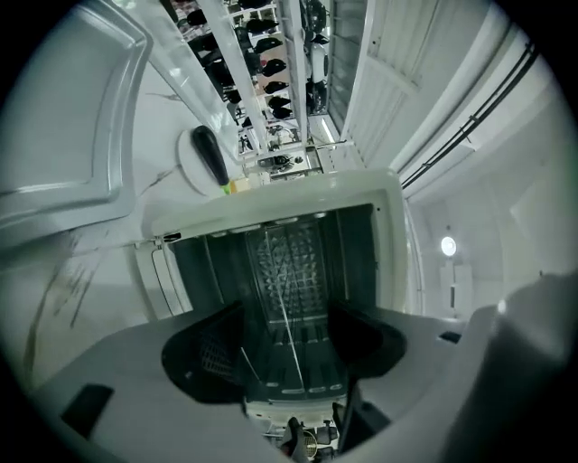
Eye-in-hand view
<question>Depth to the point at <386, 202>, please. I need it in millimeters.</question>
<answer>98</answer>
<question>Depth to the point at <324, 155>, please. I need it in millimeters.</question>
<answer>4478</answer>
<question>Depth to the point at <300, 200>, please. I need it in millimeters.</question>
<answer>104</answer>
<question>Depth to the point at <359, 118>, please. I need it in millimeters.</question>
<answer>2140</answer>
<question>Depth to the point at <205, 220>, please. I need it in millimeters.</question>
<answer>109</answer>
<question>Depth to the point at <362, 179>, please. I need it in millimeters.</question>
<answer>96</answer>
